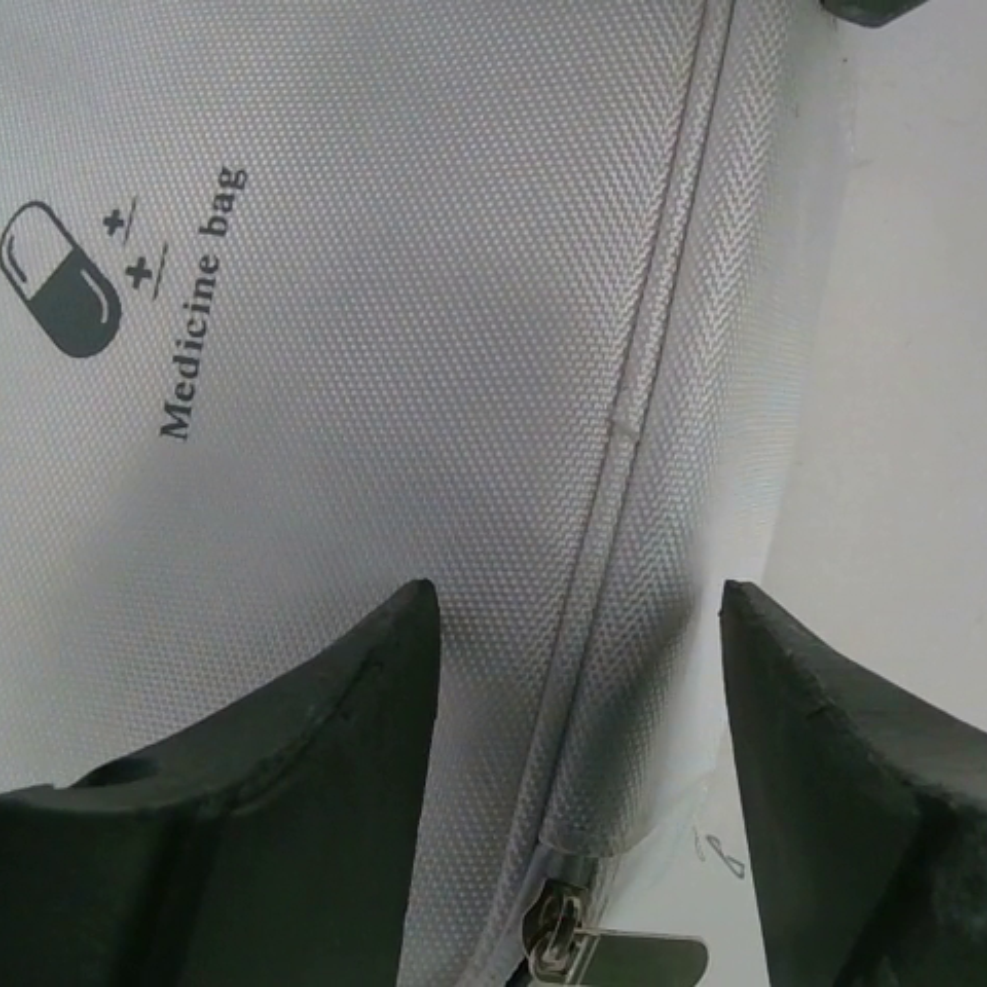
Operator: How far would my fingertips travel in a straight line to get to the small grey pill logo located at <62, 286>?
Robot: ~133 millimeters
